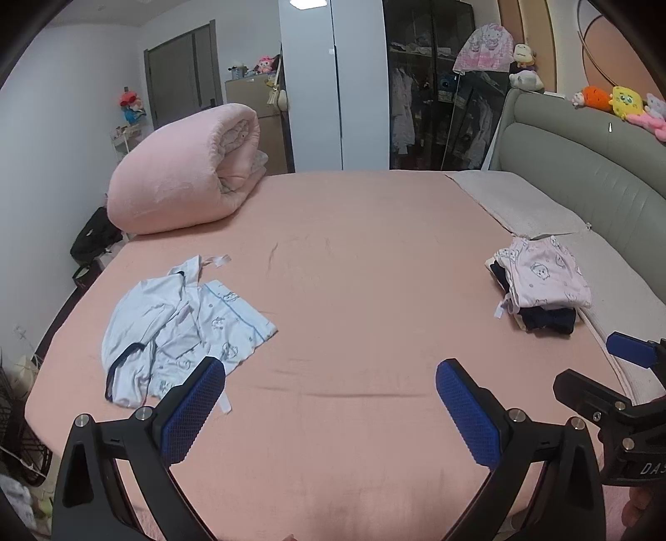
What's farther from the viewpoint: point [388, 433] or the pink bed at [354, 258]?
That would be the pink bed at [354, 258].
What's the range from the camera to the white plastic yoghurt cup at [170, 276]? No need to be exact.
I don't see the white plastic yoghurt cup anywhere in the frame.
